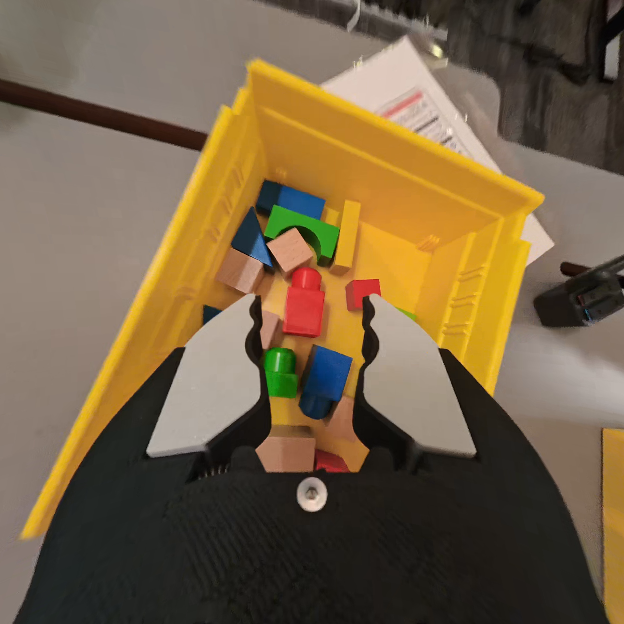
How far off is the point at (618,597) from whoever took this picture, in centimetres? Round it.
32 cm
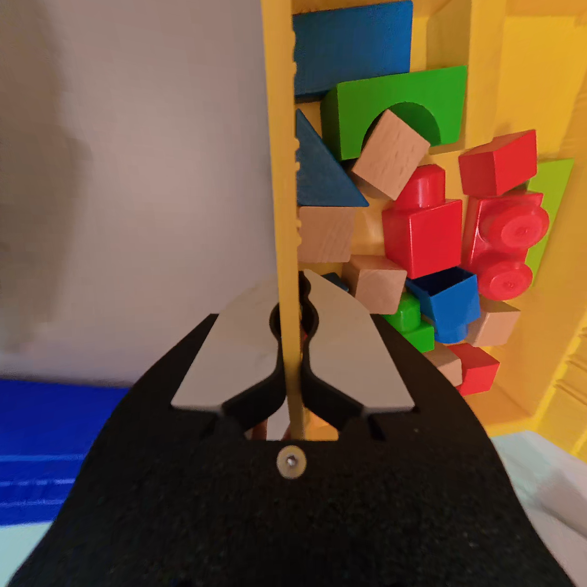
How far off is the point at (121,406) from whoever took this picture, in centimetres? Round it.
6 cm
